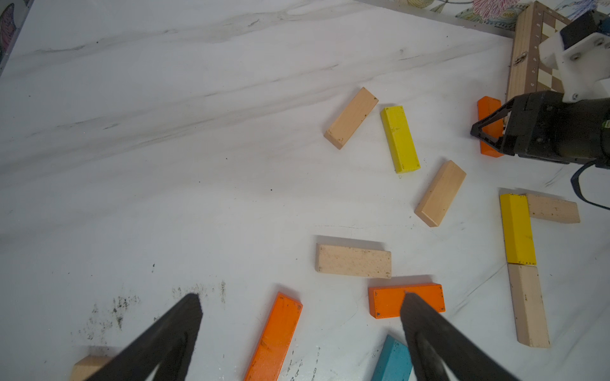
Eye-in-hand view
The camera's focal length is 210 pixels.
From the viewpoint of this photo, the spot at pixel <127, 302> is 213 mm away.
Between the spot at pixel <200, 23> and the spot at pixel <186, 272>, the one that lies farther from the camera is the spot at pixel <200, 23>.
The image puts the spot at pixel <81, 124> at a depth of 241 mm.
